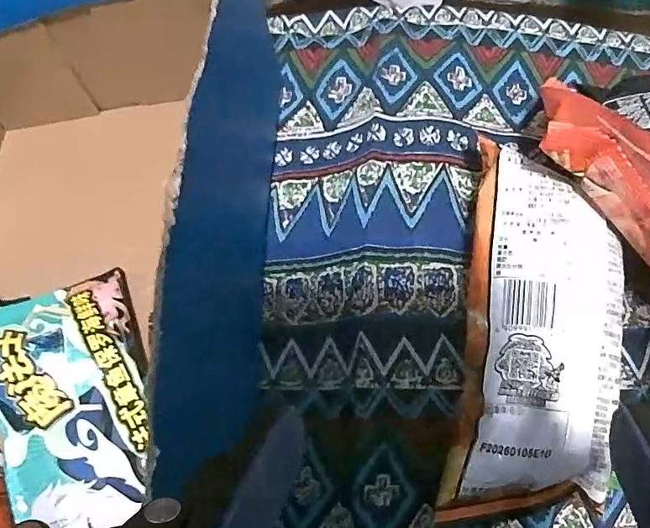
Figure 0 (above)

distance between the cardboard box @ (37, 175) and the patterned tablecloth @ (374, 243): 23.1 cm
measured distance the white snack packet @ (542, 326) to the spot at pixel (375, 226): 9.1 cm
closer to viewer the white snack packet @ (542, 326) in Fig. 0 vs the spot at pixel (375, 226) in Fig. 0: The white snack packet @ (542, 326) in Fig. 0
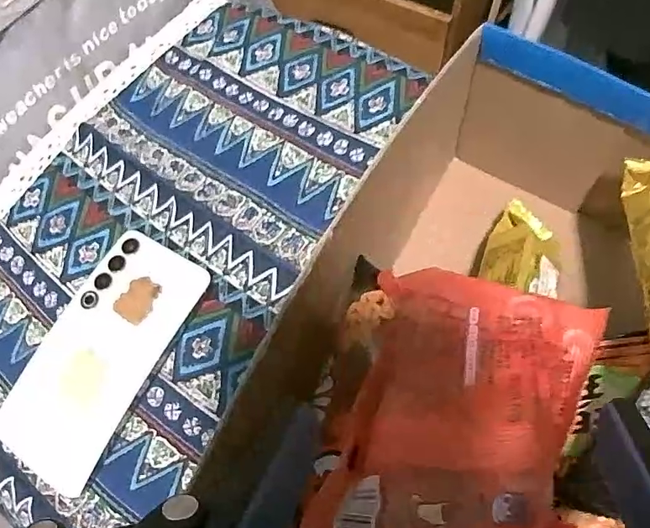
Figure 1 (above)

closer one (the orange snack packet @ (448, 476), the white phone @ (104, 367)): The orange snack packet
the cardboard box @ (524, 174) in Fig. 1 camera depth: 31.1 cm
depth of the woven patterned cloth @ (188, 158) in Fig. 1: 35.3 cm
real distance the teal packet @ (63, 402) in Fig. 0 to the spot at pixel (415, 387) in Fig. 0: 15.9 cm
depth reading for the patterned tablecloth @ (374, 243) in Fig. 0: 22.9 cm
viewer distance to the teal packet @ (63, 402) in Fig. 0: 20.8 cm
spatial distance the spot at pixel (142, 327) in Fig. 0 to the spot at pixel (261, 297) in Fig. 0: 6.5 cm
